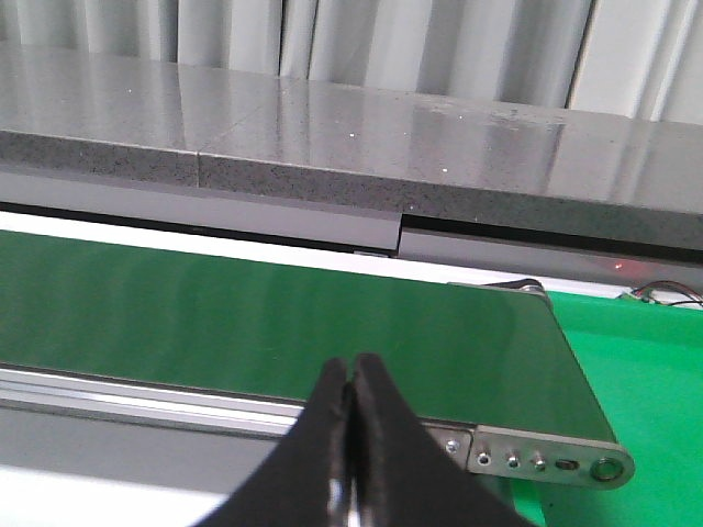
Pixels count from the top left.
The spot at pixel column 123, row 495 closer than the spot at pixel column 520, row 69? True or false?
true

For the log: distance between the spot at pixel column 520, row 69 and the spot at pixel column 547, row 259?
about 66.7cm

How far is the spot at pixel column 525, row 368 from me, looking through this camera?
about 32.6cm

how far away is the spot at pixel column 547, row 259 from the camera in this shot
about 60.0cm

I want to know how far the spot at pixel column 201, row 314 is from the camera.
about 34.4cm

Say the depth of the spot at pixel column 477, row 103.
about 105.0cm

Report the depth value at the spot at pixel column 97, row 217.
about 60.6cm

